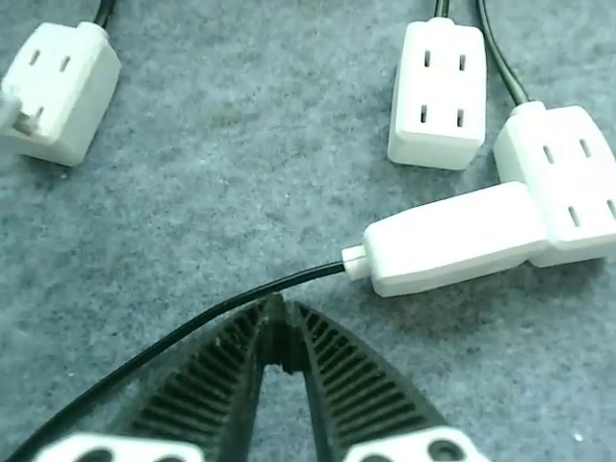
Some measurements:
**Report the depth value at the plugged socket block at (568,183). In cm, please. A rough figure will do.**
The camera is 13 cm from the plugged socket block at (568,183).

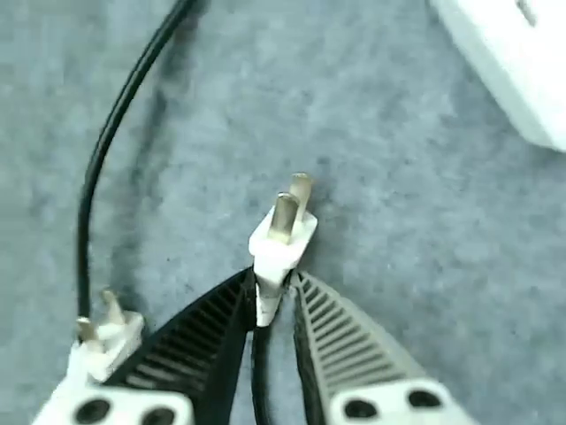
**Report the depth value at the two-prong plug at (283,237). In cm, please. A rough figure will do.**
The camera is 11 cm from the two-prong plug at (283,237).

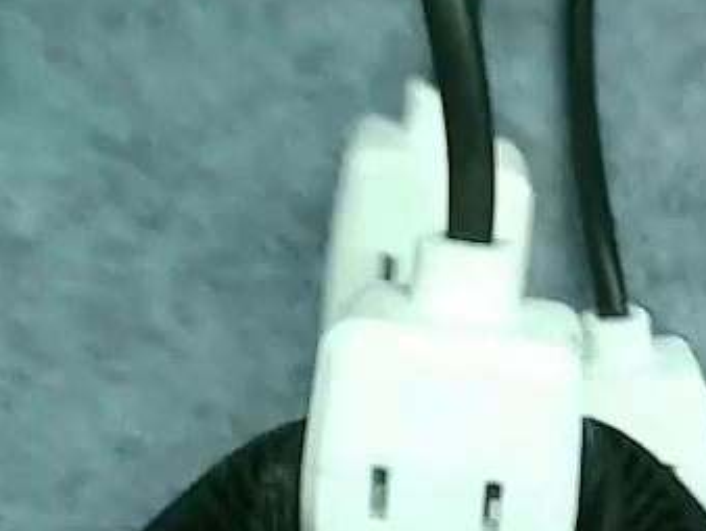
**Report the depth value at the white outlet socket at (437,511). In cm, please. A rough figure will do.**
The camera is 10 cm from the white outlet socket at (437,511).

